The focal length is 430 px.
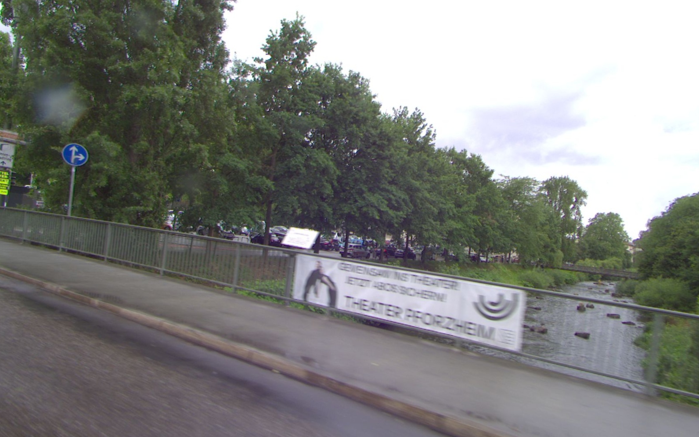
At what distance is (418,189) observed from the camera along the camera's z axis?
36289 millimetres

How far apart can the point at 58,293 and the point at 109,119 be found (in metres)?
11.7

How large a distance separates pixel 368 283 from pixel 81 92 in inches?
571

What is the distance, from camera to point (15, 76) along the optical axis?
654 inches

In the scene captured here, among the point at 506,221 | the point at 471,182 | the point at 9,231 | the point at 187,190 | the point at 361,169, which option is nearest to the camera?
the point at 9,231

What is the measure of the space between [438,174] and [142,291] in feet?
130

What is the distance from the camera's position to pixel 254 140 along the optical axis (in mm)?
25539

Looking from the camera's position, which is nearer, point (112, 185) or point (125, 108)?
point (112, 185)

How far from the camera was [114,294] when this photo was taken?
24.8 feet

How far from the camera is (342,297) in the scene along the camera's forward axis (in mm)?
7253

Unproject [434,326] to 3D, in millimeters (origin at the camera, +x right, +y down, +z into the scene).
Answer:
(1265, 1543, 6328)

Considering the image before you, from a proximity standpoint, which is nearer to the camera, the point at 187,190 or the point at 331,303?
the point at 331,303

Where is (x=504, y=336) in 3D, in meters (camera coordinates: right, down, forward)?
(2.12, 1.55, 5.76)

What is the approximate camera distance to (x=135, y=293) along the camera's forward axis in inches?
309

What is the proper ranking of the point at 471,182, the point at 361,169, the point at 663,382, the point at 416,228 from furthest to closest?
the point at 471,182, the point at 416,228, the point at 361,169, the point at 663,382

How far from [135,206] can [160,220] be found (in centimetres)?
274

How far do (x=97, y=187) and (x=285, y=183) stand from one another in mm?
12351

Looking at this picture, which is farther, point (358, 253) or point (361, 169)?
point (358, 253)

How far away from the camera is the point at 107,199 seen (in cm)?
1983

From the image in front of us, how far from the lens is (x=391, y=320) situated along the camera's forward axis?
22.2 ft

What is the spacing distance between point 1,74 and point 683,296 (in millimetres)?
62844

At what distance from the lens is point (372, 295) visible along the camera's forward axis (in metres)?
6.92

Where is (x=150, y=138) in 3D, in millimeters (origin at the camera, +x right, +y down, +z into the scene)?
(-8603, -3314, 19391)
